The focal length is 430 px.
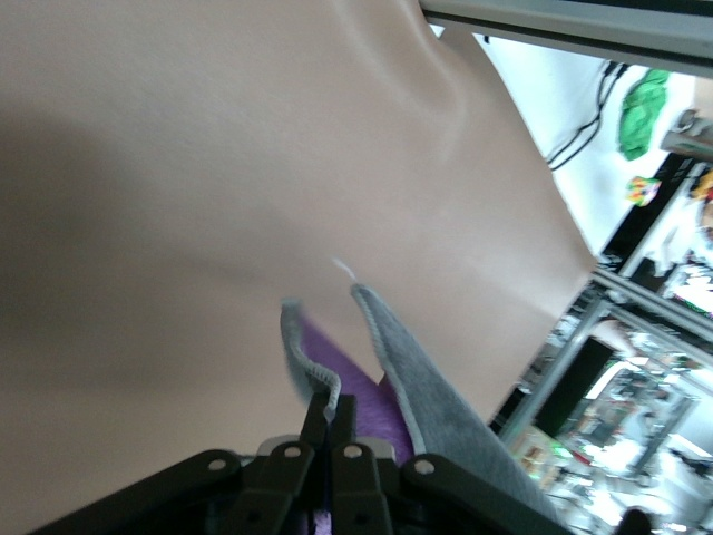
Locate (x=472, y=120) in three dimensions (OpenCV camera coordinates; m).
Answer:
(0.149, -0.200, 0.569)

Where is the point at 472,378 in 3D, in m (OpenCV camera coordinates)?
(0.276, 0.259, 1.055)

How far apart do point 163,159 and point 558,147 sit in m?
0.689

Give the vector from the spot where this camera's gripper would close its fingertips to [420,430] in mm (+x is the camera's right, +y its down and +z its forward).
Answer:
(35, 2, 10)

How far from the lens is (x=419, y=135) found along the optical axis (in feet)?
1.686

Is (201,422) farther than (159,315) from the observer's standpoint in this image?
Yes

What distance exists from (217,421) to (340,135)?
0.356m

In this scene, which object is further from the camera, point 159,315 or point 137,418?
point 137,418

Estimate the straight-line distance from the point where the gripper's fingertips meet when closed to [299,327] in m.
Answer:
0.047

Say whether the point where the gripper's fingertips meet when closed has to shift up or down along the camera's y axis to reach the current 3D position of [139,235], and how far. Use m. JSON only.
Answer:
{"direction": "up", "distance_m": 0.092}

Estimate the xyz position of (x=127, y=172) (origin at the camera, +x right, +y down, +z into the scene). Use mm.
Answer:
(-172, -74, 318)

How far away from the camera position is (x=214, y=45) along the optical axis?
31.6 cm

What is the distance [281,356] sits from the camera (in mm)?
532

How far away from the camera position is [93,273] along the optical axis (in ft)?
1.102

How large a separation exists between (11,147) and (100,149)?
0.049 m

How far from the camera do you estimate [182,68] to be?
0.309 meters

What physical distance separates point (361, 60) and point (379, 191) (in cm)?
14.9

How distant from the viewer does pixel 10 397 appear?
0.338 metres

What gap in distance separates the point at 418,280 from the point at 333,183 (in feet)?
0.855

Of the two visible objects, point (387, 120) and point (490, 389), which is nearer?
point (387, 120)

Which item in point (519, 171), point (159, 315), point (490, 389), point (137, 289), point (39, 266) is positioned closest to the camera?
point (39, 266)

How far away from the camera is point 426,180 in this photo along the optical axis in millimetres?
562

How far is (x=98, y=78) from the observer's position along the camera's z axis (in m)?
0.280

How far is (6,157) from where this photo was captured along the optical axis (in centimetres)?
26.7

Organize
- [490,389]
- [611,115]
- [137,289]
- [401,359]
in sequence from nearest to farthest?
[401,359], [137,289], [611,115], [490,389]

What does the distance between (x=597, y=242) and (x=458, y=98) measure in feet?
2.933

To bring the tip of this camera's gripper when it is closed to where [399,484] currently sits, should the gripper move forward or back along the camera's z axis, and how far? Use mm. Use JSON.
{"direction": "back", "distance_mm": 53}
